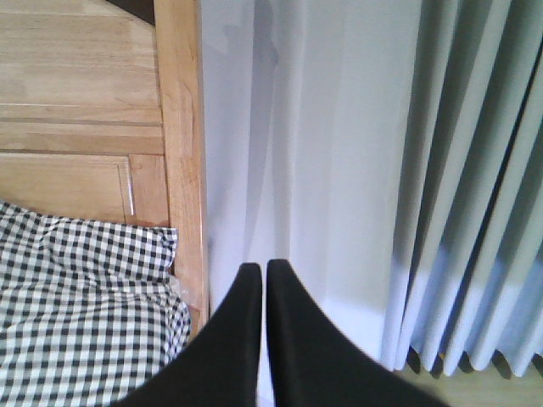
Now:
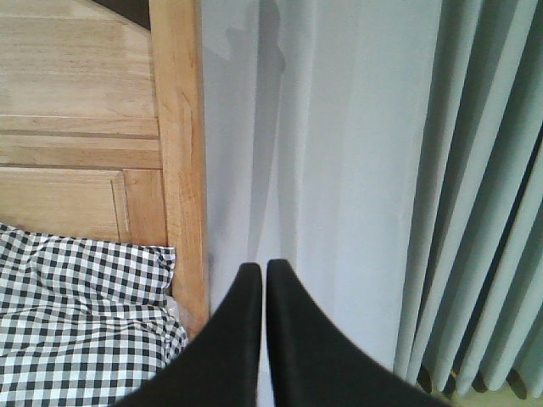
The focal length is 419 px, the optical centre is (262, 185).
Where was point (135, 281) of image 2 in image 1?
[140, 259]
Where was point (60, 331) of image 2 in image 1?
[72, 302]
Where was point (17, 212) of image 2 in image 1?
[30, 195]
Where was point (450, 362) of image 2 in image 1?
[437, 343]
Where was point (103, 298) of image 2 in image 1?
[111, 274]
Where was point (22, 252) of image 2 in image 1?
[35, 232]
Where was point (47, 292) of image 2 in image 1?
[59, 268]
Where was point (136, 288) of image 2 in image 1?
[141, 266]
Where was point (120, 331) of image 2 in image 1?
[127, 302]
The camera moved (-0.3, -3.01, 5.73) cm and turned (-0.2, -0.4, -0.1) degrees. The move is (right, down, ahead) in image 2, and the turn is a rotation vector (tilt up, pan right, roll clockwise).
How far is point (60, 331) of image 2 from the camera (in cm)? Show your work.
Same point in image 1: (72, 302)
Lens distortion: small
With the camera's turn undone = (72, 302) rotated by (0.2, 0.4, 0.1) degrees = (75, 300)
Disparity in y = 300 - 331 = -31 px
Pixels from centre = 300 - 185 = 115 px
Depth = (focal length * move down - pixels from centre * move ahead) / disparity = (419 * (-3.01) - 115 * 5.73) / (-31) = (-1261.19 - 658.95) / (-31) = -1920.14 / (-31) = 61.9 cm
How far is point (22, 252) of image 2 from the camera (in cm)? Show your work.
Same point in image 1: (35, 232)
Lens distortion: small
With the camera's turn undone = (35, 232) rotated by (0.2, 0.4, 0.1) degrees = (39, 230)
Disparity in y = 230 - 252 = -22 px
Pixels from centre = 230 - 185 = 45 px
Depth = (focal length * move down - pixels from centre * move ahead) / disparity = (419 * (-3.01) - 45 * 5.73) / (-22) = (-1261.19 - 257.85) / (-22) = -1519.04 / (-22) = 69.0 cm
